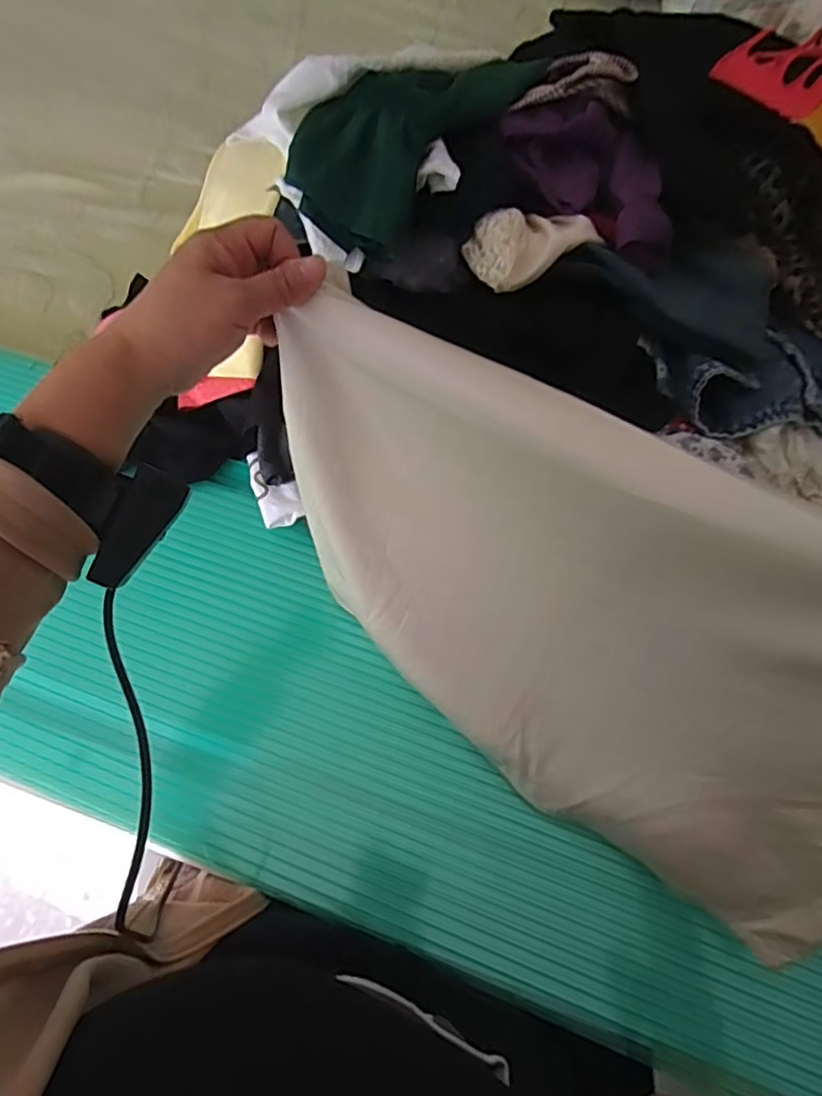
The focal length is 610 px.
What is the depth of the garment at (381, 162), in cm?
52.0
